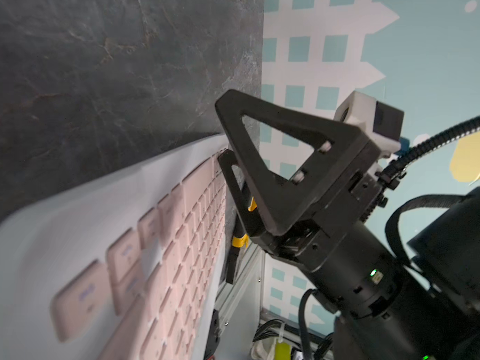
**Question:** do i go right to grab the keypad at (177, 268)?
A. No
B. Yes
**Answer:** A.

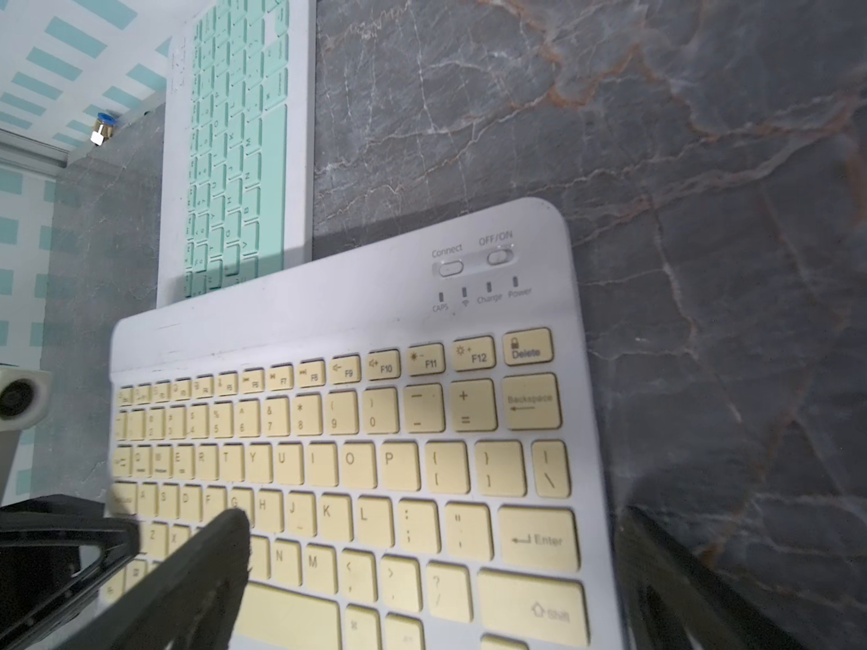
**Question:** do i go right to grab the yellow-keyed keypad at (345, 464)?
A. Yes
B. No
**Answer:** B.

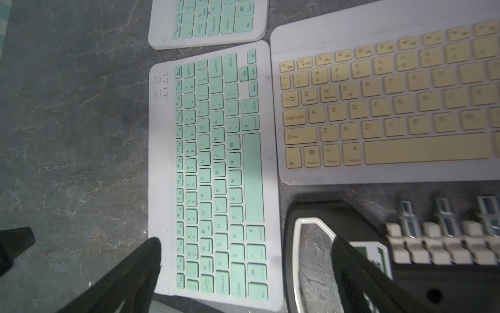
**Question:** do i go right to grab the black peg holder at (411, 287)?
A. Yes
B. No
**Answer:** A.

